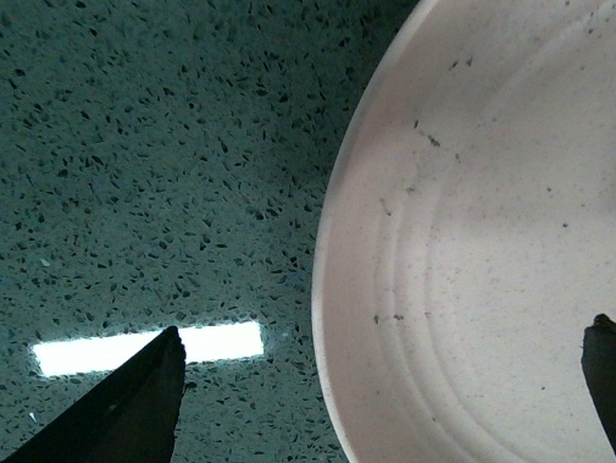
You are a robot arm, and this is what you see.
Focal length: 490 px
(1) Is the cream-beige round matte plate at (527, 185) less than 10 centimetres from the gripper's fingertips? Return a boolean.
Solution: True
